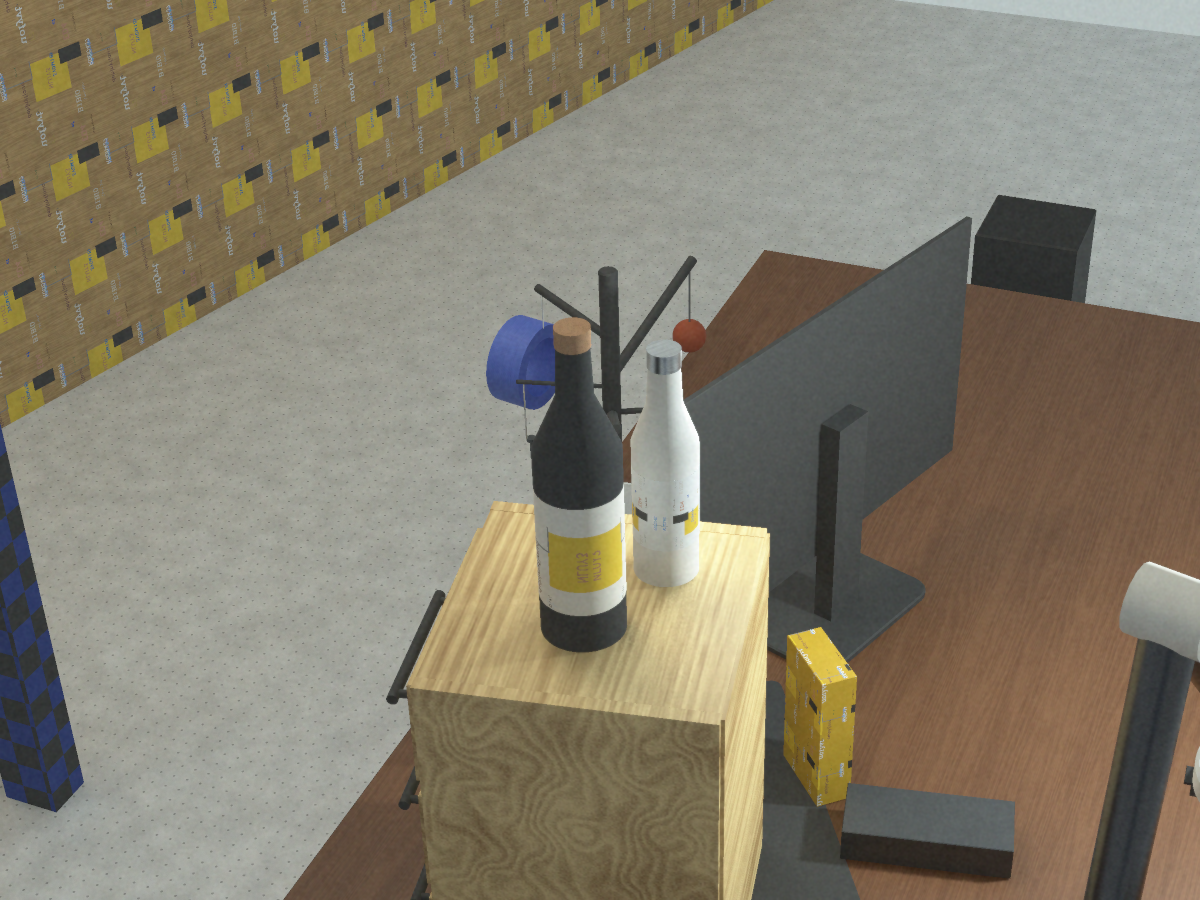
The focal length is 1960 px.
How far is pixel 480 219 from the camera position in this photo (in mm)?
5030

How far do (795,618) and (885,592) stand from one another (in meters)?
0.123

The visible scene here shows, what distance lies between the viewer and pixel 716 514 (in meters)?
2.097

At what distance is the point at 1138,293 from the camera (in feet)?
15.129

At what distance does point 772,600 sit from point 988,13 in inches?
164.86

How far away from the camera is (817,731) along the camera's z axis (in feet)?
6.676

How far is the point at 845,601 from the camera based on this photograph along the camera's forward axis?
7.691 feet

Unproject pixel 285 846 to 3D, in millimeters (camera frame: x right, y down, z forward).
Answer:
(-509, 642, 3167)

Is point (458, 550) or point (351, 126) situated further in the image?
point (351, 126)

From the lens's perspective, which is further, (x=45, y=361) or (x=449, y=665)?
(x=45, y=361)

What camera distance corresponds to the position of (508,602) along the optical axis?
5.726 feet

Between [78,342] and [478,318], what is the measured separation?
912 mm

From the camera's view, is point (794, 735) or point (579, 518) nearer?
point (579, 518)

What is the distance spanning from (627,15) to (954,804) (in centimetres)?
398.0

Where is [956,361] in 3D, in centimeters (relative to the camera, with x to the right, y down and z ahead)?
(43.8, -10.9, 240.4)

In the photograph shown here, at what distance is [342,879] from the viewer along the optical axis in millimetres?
2018

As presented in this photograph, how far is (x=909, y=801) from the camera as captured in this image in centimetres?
203.3
